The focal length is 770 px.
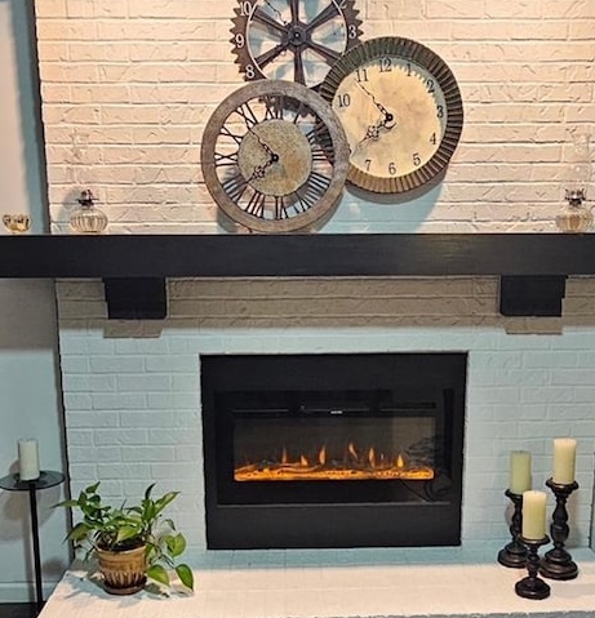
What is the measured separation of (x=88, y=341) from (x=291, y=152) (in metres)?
0.99

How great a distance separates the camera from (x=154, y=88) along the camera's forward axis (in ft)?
8.51

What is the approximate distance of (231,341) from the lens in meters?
2.78

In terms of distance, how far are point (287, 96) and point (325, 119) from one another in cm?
15

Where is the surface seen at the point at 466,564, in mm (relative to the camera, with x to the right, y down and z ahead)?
(613, 925, 2771)

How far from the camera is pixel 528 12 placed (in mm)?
2538

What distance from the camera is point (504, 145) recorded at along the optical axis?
2.61m

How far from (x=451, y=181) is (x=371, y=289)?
0.47 meters

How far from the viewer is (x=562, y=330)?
2.77m

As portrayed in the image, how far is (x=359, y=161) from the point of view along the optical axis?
2.58 meters

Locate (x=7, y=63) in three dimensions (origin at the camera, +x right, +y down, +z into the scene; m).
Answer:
(-1.02, -0.86, 2.75)

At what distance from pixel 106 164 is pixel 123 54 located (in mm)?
364

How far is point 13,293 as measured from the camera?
9.50 ft

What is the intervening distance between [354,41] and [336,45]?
6 cm

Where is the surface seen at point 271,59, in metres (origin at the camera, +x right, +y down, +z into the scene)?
(-0.08, -0.82, 2.56)

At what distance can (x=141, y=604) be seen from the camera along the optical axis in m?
2.57

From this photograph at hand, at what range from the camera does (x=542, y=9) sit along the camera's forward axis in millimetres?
2538

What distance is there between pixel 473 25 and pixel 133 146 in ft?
3.96
